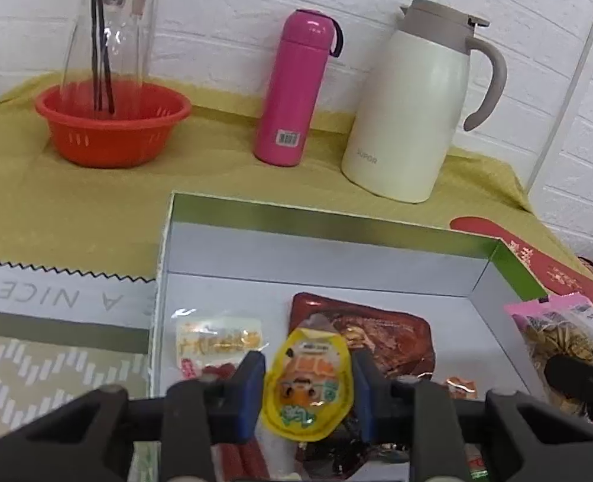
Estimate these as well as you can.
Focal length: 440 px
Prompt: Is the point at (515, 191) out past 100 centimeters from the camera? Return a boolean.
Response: False

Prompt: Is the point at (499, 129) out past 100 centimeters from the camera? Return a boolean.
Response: False

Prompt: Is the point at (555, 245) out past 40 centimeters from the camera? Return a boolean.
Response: True

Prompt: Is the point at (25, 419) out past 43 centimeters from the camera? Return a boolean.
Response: False

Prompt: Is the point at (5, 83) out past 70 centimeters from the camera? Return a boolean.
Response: False

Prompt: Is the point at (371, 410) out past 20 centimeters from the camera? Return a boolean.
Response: False

